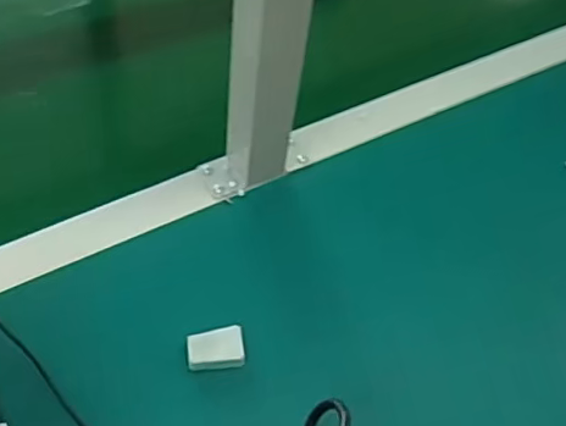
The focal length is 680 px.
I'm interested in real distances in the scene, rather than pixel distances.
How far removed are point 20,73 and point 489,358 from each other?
690 mm

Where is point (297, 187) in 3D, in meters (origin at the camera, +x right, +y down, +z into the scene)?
(0.012, -0.023, 0.595)

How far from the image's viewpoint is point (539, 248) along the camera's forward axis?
58.6 centimetres

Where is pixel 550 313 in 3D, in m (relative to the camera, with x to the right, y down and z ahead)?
(0.213, 0.079, 0.562)

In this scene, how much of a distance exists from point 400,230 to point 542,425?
0.587 feet

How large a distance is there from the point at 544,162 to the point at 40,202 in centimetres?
71.2

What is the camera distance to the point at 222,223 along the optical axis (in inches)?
22.22

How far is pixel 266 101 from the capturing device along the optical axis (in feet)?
1.696

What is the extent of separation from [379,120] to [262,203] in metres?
0.160

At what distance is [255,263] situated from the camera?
545mm

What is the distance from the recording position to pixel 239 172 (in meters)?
0.599

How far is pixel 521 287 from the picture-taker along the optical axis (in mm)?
567

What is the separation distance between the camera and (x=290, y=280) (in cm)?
53.8

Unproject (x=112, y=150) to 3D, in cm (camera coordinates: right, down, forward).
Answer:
(-26.8, -9.8, 104.9)

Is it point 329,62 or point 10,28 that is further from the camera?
point 329,62

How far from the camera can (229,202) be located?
0.587 meters

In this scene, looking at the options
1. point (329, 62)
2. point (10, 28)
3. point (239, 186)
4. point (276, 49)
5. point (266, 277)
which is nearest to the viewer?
point (276, 49)

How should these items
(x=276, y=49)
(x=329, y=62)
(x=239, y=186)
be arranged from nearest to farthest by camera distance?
(x=276, y=49)
(x=239, y=186)
(x=329, y=62)

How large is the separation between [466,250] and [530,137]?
0.563ft

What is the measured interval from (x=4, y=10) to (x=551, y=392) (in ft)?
2.378

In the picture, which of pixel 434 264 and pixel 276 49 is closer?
pixel 276 49

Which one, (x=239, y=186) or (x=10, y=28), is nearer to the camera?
(x=239, y=186)

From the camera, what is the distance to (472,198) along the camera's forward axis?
0.619m
